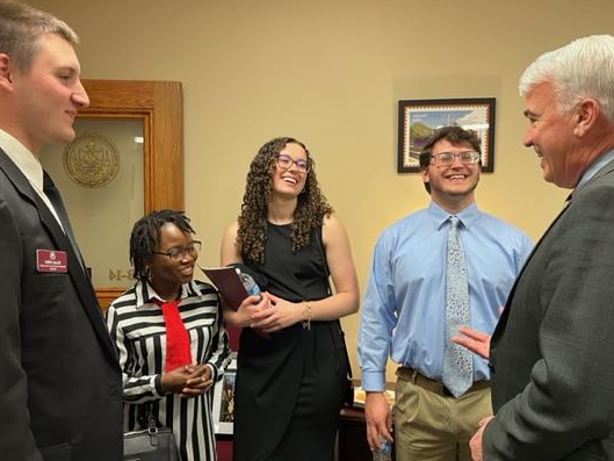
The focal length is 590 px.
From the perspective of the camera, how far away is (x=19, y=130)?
3.75ft

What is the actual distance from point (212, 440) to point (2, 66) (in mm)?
1237

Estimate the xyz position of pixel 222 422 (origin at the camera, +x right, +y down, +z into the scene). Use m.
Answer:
(-0.38, 0.86, 2.67)

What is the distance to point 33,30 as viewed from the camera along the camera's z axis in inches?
44.3

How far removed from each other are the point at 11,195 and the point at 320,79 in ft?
7.50

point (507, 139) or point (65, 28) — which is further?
point (507, 139)

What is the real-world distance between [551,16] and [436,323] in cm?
187

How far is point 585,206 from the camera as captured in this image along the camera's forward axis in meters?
0.97

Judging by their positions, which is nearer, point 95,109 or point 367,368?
point 367,368

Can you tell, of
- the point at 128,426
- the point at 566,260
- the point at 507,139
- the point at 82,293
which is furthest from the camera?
the point at 507,139

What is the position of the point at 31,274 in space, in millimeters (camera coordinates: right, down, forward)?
(-487, 78, 1052)

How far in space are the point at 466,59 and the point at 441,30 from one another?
194 mm

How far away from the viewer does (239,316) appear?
1891 mm

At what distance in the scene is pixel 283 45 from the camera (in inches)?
124

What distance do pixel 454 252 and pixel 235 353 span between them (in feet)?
4.18

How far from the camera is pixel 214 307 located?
189 cm

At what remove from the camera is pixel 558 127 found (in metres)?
1.08

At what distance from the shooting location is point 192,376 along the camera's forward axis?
1661 mm

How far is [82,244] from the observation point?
3.39m

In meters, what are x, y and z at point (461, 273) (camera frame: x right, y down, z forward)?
(0.49, 0.14, 1.89)

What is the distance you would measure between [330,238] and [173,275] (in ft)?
1.89

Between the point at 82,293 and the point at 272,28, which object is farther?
the point at 272,28

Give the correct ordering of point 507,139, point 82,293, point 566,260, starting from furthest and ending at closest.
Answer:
point 507,139, point 82,293, point 566,260
